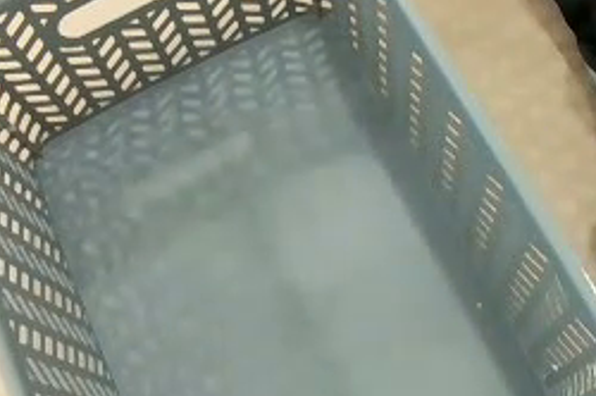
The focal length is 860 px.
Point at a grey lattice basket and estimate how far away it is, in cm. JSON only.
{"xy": [282, 292], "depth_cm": 45.5}
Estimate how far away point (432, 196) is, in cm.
45.9
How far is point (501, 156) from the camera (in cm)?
33.9
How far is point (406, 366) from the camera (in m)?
0.435
